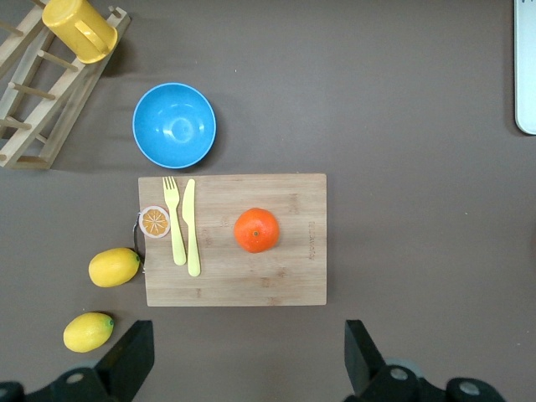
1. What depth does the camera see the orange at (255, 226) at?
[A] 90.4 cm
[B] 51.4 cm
[B]
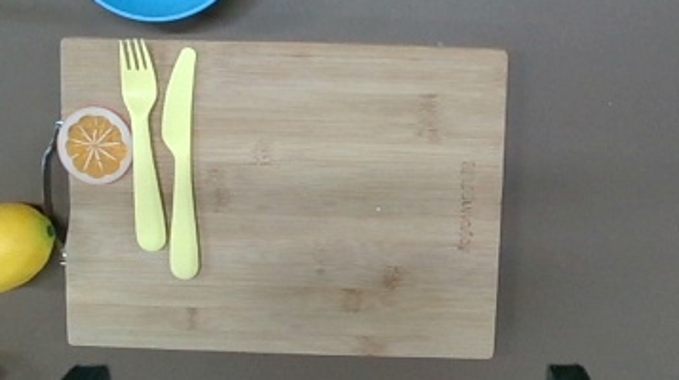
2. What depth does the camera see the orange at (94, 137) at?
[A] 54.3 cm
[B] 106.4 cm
[A]
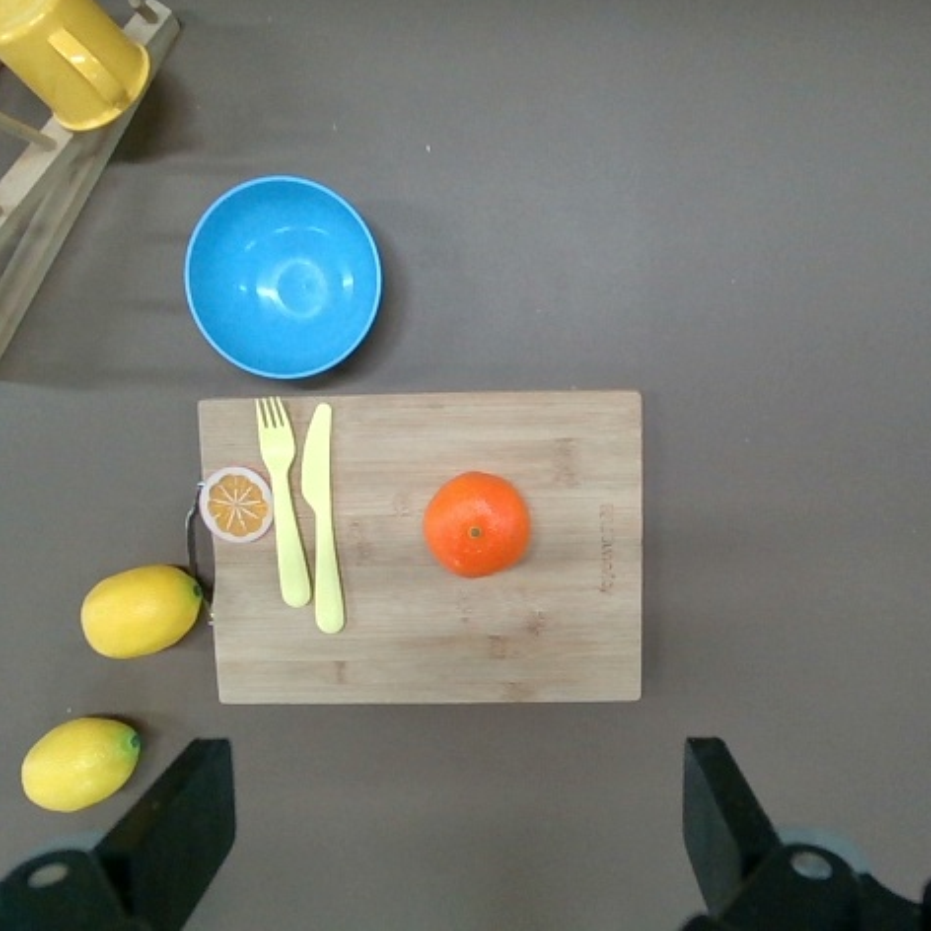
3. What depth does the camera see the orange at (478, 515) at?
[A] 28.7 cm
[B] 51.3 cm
[B]
